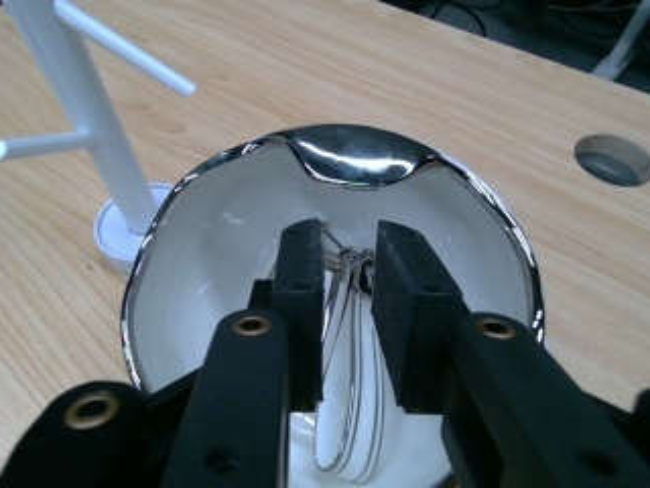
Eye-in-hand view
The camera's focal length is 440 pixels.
Could you check if the surface at (x=49, y=49) is closer to the camera than 0.072 metres? Answer: Nope.
So how far away from us is the surface at (x=51, y=242) in this picture? Answer: Roughly 0.261 metres.
Give the 3D distance separating the surface at (x=476, y=454) and the surface at (x=490, y=348). Answer: Roughly 0.016 metres.
How far is the surface at (x=295, y=348) from where the picture was taken? Answer: Roughly 0.079 metres.
From where this photo was taken, how far away is the surface at (x=480, y=462)? Answer: Roughly 0.067 metres.
